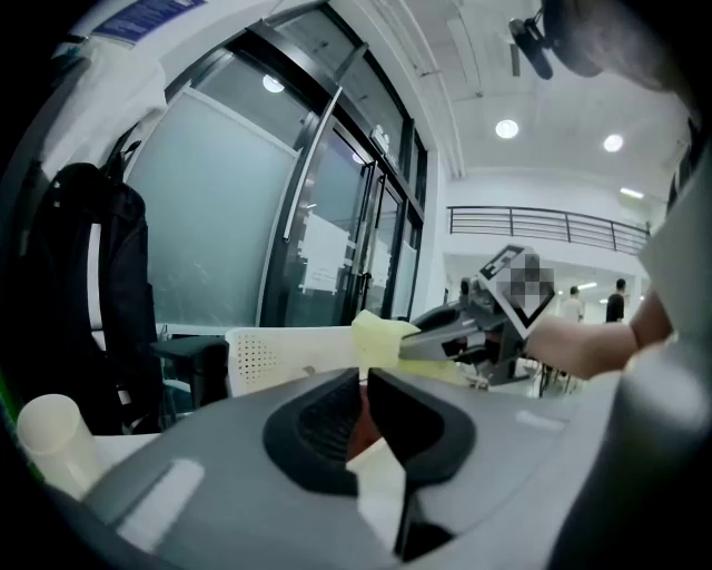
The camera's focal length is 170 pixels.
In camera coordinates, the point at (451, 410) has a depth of 1.8 inches.
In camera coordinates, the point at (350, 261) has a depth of 62.2 inches.
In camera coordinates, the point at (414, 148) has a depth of 114.7 inches.
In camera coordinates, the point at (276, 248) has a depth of 36.5 inches.
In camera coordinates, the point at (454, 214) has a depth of 149.8 inches.
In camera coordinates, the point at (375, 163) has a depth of 63.9 inches.
